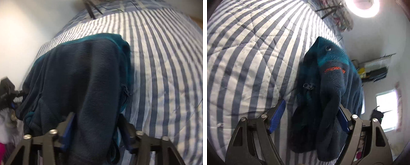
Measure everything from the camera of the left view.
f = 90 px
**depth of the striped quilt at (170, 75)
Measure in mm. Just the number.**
152

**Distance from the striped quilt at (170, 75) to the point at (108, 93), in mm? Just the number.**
147

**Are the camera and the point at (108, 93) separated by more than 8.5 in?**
no

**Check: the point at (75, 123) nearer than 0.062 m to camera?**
no

